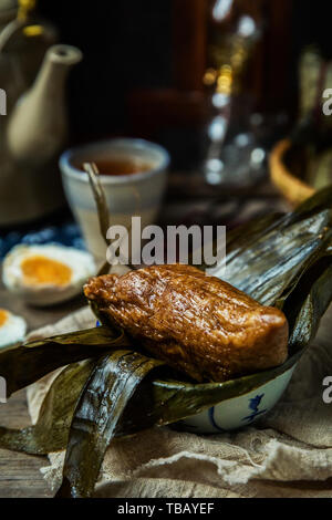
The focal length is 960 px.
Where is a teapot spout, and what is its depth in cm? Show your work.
Location: (42, 110)
Edge pixels: (24, 160), (65, 45)
Apparent size = √((65 - 24)² + (160 - 45)²) = 122 px
True size ≈ 8.2 cm
Depth = focal length · true size / apparent size = 960 · 8.2 / 122 = 64.5 cm
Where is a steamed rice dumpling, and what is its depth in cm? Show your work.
Location: (193, 320)
Edge pixels: (86, 284), (286, 353)
Apparent size = √((286 - 86)² + (353 - 284)²) = 212 px
True size ≈ 9.7 cm
Depth = focal length · true size / apparent size = 960 · 9.7 / 212 = 43.9 cm
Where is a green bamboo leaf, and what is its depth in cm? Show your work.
Location: (100, 417)
Edge pixels: (65, 496), (131, 351)
Apparent size = √((131 - 65)² + (496 - 351)²) = 159 px
True size ≈ 7.2 cm
Depth = focal length · true size / apparent size = 960 · 7.2 / 159 = 43.5 cm
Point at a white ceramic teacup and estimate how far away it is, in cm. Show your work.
Location: (114, 186)
Edge pixels: (75, 218), (162, 147)
Apparent size = √((162 - 75)² + (218 - 147)²) = 112 px
True size ≈ 7.3 cm
Depth = focal length · true size / apparent size = 960 · 7.3 / 112 = 62.6 cm
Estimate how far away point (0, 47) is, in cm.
61.2
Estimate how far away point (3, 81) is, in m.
0.63
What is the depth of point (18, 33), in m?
0.62
